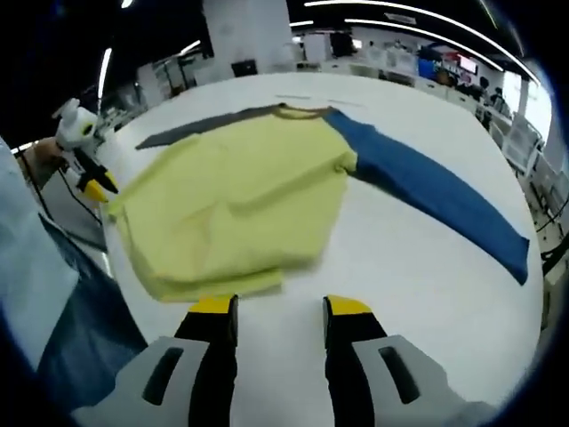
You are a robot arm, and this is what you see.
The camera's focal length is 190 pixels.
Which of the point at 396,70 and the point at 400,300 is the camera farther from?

The point at 396,70.

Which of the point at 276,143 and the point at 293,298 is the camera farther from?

The point at 276,143.

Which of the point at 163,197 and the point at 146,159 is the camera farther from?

The point at 146,159.

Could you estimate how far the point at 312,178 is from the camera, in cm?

~20.4cm.

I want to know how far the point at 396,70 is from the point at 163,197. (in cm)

~242.6cm.

